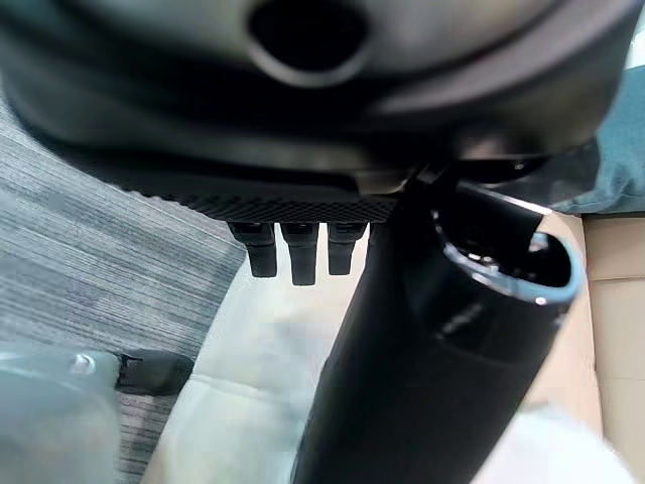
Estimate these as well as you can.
What's the z-distance of the point at (551,309) from the camera (mm)? No need to be exact. Leave out the unit.
67

Tell me the distance from the viewpoint to the point at (534,173). (in mm) No need to be exact. Leave out the unit.
65

What's the z-distance of the point at (25,306) from the camera (mm)? No need to be exact. Leave out the unit.
510

delta depth the point at (339,411) vs the point at (438,371) (mm)? No need to be exact. Leave out the unit.
20

